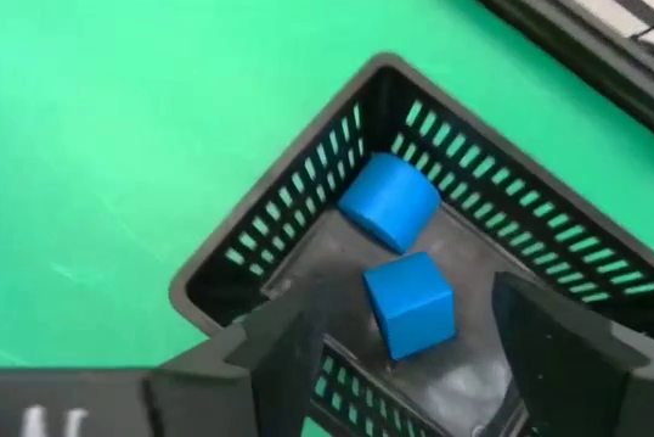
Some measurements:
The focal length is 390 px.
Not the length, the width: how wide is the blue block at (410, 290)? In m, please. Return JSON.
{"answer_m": 0.032}
